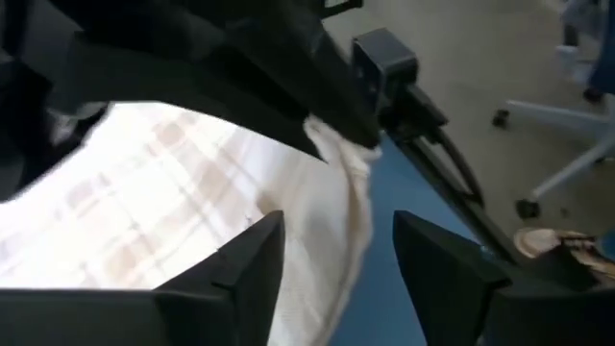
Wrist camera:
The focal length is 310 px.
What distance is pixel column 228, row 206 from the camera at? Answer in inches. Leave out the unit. 8.2
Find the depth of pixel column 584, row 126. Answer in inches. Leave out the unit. 45.5
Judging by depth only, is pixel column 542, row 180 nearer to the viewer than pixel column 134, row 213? No
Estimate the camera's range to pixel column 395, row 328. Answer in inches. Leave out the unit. 6.4
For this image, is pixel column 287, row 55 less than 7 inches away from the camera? Yes
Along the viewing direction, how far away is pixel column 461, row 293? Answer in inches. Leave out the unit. 2.6
